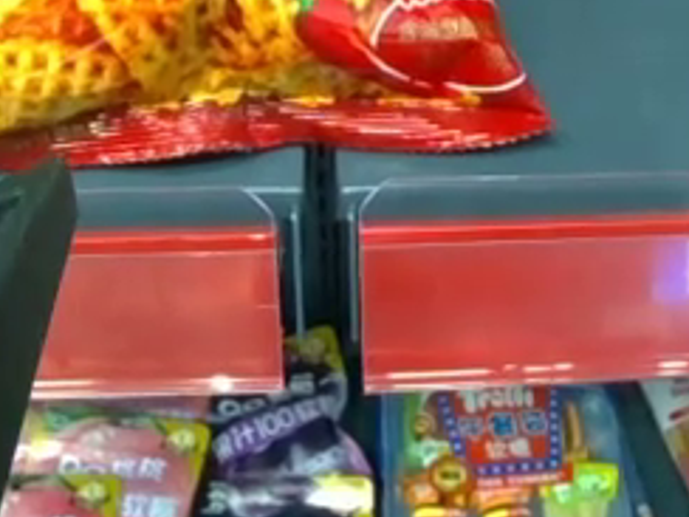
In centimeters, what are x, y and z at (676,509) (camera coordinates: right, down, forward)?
(19.6, 14.8, 55.0)

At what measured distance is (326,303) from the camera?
0.211 metres

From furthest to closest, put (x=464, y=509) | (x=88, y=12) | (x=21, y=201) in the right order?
1. (x=464, y=509)
2. (x=88, y=12)
3. (x=21, y=201)

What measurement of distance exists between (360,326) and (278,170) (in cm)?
3.9

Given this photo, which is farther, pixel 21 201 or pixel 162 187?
pixel 162 187

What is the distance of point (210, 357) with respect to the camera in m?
0.206

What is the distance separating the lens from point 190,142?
8.00 inches

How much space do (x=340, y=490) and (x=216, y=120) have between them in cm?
37.9

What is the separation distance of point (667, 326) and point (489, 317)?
0.126 feet

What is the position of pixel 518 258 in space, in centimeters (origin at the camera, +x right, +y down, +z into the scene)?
(3.6, 0.0, 19.5)

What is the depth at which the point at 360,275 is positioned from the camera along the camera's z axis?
0.198 m

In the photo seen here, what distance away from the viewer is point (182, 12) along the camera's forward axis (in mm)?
182

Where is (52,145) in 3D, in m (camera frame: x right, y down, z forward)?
(-0.063, -0.025, 0.203)

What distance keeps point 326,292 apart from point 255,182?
0.029 m

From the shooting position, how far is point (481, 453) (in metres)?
0.540

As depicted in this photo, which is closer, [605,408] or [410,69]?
[410,69]

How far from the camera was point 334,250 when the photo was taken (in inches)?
8.13

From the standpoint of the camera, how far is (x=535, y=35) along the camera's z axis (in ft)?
0.798

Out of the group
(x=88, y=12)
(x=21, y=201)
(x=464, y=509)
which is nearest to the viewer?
(x=21, y=201)

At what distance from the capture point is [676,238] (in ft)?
0.631

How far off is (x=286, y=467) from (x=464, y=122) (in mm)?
387

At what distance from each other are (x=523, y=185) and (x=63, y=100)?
98mm

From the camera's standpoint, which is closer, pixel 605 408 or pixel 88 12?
pixel 88 12
